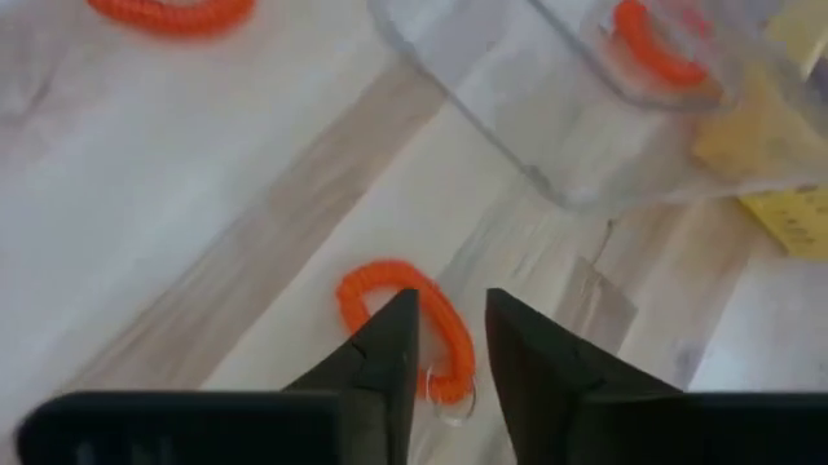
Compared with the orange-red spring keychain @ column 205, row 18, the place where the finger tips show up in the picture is lower.
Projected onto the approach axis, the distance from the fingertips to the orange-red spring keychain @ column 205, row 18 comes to 76 mm.
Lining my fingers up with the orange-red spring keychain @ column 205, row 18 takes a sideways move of 89 mm to the left.
